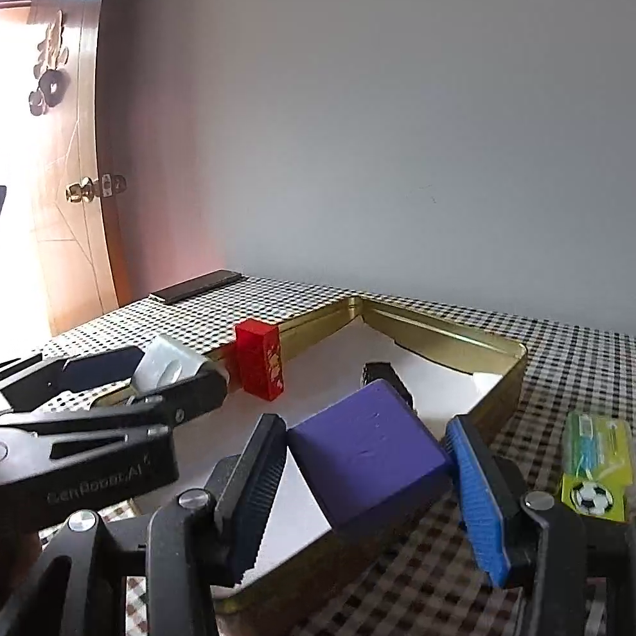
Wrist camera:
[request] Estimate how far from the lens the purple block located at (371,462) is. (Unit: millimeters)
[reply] approx. 105 mm
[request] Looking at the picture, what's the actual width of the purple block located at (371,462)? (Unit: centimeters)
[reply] approx. 3.7 cm
